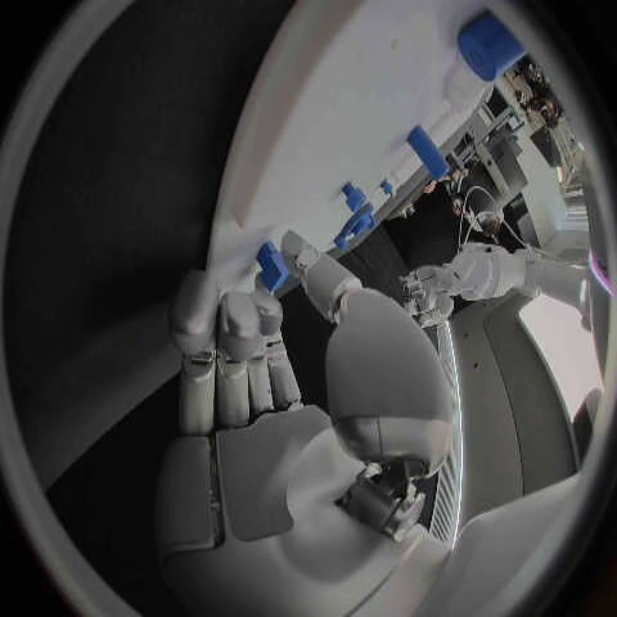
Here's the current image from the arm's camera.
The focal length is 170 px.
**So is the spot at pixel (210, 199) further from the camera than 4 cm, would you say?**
Yes

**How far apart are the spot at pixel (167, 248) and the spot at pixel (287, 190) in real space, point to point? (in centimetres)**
I'd say 5.9 cm.

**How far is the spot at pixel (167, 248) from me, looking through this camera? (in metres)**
That's 0.064 m.

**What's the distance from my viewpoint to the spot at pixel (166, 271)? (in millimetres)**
Around 73 mm.

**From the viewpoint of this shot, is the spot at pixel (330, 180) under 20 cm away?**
Yes

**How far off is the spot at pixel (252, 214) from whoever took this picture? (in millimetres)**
Its depth is about 62 mm.

